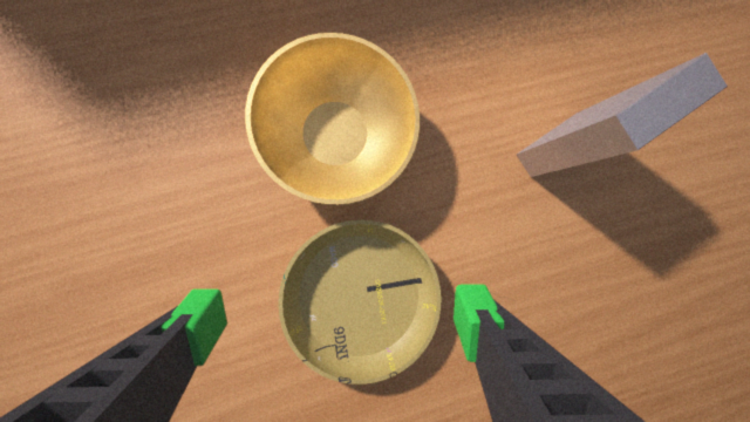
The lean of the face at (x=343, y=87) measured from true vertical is 51 deg.
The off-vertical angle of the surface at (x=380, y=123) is 51 deg.
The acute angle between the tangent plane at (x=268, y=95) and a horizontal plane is 62 deg.
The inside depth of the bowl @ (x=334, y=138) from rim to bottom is 5 cm.
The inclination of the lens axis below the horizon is 84 deg.
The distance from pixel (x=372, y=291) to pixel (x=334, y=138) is 15 cm.
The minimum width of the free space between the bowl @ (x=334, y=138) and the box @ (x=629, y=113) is 11 cm.
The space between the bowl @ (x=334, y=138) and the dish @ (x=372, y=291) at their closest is 2 cm.
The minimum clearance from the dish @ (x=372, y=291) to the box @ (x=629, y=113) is 13 cm.
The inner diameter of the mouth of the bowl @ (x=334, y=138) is 13 cm.
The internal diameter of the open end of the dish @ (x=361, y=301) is 13 cm.
